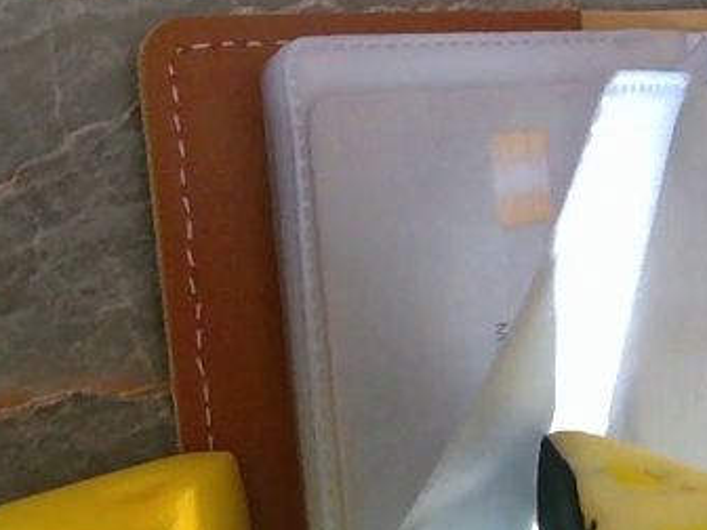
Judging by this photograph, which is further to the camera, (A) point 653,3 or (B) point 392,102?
(A) point 653,3

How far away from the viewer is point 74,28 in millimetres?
89

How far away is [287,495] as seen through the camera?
0.099 m

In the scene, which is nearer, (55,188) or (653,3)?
(55,188)

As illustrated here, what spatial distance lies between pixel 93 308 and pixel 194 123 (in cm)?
2.3

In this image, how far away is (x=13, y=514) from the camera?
3.05 inches

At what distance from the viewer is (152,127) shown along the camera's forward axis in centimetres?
9.0

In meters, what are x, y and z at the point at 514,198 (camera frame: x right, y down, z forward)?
(0.019, -0.008, 0.098)

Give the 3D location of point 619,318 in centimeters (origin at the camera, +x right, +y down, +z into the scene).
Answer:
(3.4, 0.7, 10.6)

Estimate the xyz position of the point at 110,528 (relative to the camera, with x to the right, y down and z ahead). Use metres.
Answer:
(-0.021, 0.022, 0.074)

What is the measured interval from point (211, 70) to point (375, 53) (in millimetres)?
19

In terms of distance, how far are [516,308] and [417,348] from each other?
0.043 ft

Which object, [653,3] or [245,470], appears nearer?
[245,470]

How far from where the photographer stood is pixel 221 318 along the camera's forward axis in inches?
3.70

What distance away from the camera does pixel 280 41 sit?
9.6 cm

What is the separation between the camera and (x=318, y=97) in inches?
3.60

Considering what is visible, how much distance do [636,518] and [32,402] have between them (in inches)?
2.41

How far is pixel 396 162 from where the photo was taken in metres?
0.094

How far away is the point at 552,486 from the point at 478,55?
1.91 inches

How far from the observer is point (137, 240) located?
93 millimetres
